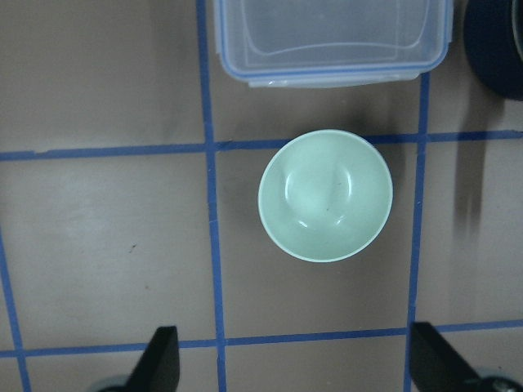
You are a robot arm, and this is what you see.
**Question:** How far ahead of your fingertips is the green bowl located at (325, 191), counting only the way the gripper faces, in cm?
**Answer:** Roughly 27.9 cm ahead of the tips.

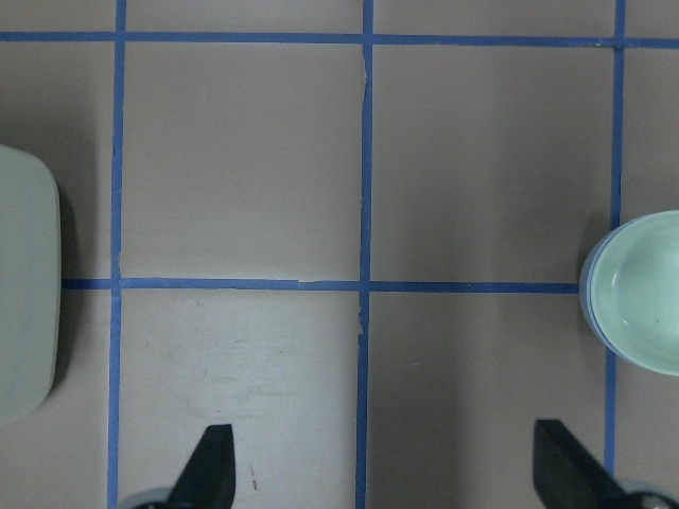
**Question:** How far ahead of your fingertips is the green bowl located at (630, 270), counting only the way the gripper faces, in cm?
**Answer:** Roughly 31.1 cm ahead of the tips.

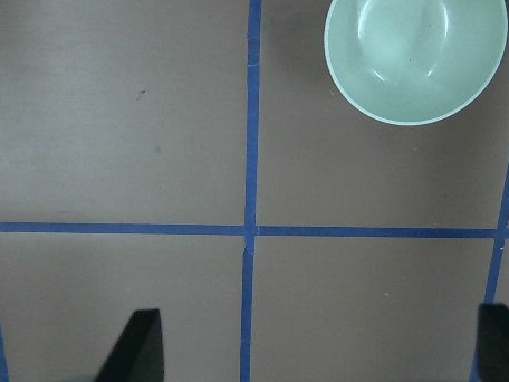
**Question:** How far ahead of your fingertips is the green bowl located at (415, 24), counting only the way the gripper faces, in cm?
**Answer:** Roughly 28.5 cm ahead of the tips.

